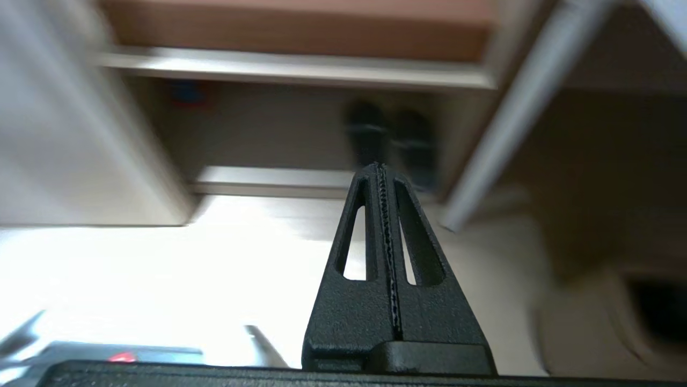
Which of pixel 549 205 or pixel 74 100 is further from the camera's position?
pixel 549 205

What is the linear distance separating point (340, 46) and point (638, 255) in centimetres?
95.2

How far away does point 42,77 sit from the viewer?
49.3 centimetres

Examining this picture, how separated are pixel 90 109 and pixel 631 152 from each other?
4.693 ft

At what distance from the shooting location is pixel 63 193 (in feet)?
2.408

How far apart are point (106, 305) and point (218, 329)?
0.261 m

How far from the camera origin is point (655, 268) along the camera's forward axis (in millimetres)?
568

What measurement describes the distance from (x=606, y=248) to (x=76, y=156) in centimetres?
124.8

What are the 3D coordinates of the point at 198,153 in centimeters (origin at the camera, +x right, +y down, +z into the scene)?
(-39.4, -11.4, 92.4)

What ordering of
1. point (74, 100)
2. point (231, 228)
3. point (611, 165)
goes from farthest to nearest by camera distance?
point (611, 165), point (231, 228), point (74, 100)

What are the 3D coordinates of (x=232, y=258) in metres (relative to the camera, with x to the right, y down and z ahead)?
(-0.278, 0.153, 0.850)

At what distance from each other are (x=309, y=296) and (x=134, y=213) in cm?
45.4

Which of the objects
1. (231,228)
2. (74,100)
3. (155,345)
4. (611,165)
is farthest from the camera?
(611,165)

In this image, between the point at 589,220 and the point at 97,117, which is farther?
the point at 589,220

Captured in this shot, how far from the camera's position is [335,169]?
36.59 inches

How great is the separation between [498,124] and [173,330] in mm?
787

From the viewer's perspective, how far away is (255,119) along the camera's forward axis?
0.986m

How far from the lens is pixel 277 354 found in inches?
29.84

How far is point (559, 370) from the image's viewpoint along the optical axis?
713 millimetres

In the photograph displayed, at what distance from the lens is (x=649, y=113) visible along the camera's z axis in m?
1.193

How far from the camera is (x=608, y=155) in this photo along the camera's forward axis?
1.081 metres

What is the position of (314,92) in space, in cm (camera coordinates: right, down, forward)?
(-9.5, -31.1, 104.3)

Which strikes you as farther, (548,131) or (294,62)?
(548,131)
